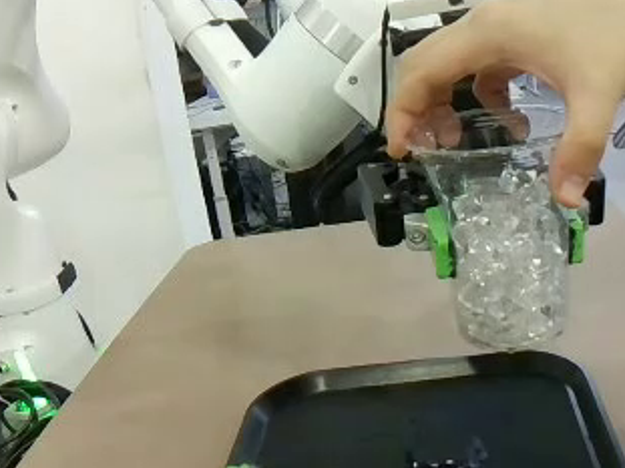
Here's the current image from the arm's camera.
1. What's the camera depth reading for the iced cup at pixel (509, 258) in m?
0.299
2. Give me the depth of point (13, 340). Measure in m.
0.847
3. What is the depth value of point (272, 211) in m?
3.739
4. Quick one: depth of point (601, 21) in m?
0.307
5. What distance is there between point (386, 175) and the iced cup at pixel (509, 258) in m?
0.088
